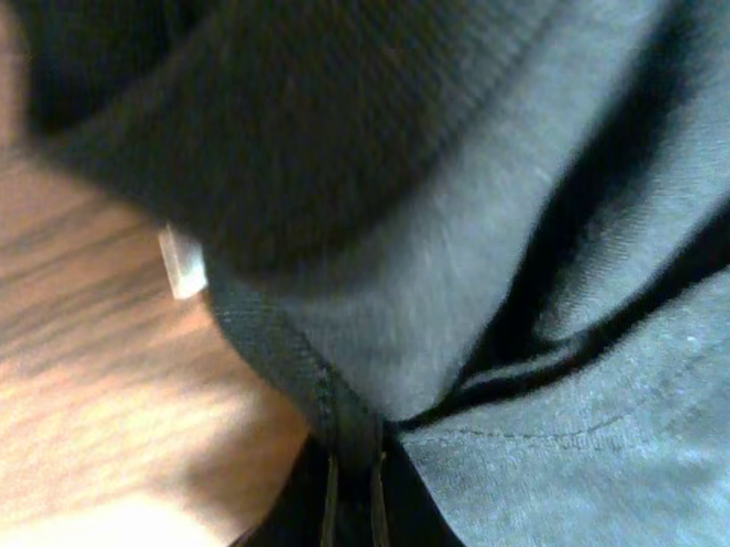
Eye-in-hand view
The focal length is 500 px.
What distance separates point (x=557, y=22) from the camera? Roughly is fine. 8 cm
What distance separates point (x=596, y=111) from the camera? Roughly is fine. 8 cm
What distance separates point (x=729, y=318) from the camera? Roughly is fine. 11 cm
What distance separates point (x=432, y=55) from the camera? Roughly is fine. 7 cm
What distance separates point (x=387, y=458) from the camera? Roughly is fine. 8 cm
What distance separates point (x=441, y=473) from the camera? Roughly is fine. 11 cm
